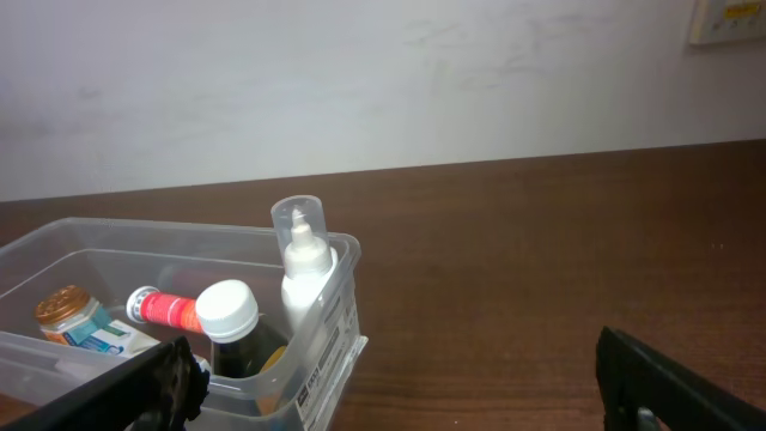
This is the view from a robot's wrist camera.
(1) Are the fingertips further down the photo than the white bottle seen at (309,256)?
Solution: yes
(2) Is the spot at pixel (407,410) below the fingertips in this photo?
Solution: yes
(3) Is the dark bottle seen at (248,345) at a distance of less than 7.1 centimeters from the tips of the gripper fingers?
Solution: no
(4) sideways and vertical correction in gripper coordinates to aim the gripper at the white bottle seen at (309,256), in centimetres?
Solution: 4.2 left, then 4.5 down
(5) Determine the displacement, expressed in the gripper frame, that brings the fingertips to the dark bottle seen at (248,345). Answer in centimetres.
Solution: 7.1 left, then 7.9 down, then 8.7 forward
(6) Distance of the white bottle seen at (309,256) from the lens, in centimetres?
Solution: 22.6
